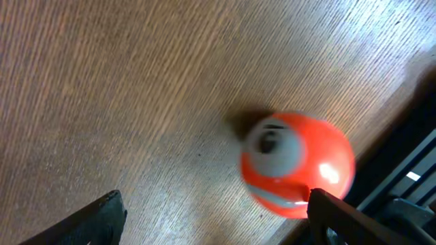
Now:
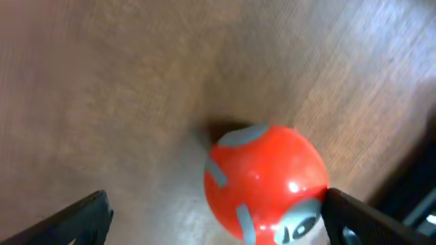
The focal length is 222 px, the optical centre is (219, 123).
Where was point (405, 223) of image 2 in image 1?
[390, 179]
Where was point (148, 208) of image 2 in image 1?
[153, 164]
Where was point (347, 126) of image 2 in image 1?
[349, 87]
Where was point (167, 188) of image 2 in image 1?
[174, 143]
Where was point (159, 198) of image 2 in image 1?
[164, 153]
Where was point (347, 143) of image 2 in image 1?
[347, 104]
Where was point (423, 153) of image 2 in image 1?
[409, 117]
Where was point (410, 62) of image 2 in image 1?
[410, 27]
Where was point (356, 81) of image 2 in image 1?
[362, 42]
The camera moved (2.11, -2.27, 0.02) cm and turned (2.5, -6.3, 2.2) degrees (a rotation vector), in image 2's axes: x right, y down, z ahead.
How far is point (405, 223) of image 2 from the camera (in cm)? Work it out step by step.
Same point in image 1: (390, 179)
Lens distortion: small
With the camera's turn undone = (390, 179) rotated by (-2.5, 6.3, -2.2) degrees = (438, 188)
Shift in y = 188 − 223 = -35 px
Pixels from centre = 188 − 123 = 65 px
Depth = (focal length × move down − pixels from centre × move ahead) ÷ shift = (222 × (-2.27) − 65 × 0.02) ÷ (-35) = (-503.94 − 1.3) ÷ (-35) = -505.24 ÷ (-35) = 14.4 cm
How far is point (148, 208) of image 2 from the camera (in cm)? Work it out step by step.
Same point in image 1: (153, 164)
Lens distortion: small
With the camera's turn undone = (153, 164) rotated by (-2.5, 6.3, -2.2) degrees = (180, 175)
Shift in y = 175 − 208 = -33 px
Pixels from centre = 175 − 123 = 52 px
Depth = (focal length × move down − pixels from centre × move ahead) ÷ shift = (222 × (-2.27) − 52 × 0.02) ÷ (-33) = (-503.94 − 1.04) ÷ (-33) = -504.98 ÷ (-33) = 15.3 cm
